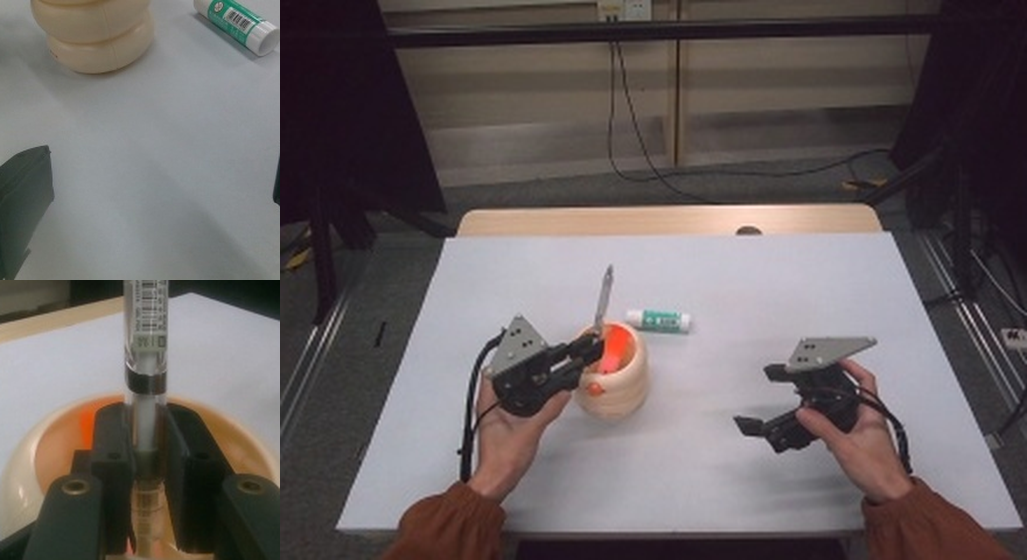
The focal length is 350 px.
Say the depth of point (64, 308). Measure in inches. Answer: 72.8 inches.
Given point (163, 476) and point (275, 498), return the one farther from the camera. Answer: Point (163, 476).
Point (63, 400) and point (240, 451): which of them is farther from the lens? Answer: Point (63, 400).
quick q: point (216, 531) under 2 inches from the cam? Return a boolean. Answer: False
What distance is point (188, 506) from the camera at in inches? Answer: 3.0 inches.
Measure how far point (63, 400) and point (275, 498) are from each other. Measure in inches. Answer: 10.3 inches.
